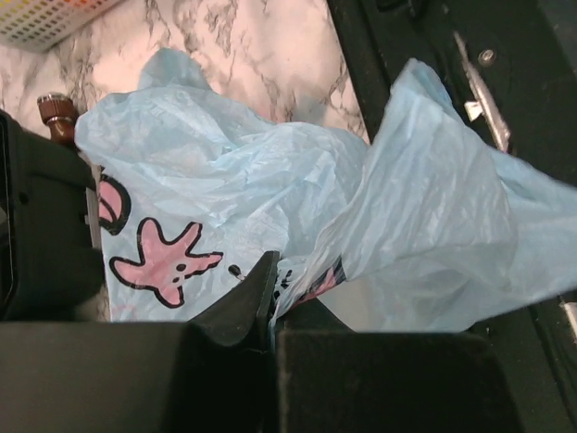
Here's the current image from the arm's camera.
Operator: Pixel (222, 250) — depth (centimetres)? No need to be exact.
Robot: 18
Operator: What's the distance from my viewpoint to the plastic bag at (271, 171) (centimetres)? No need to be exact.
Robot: 17
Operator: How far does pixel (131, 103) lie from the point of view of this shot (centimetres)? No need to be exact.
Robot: 19
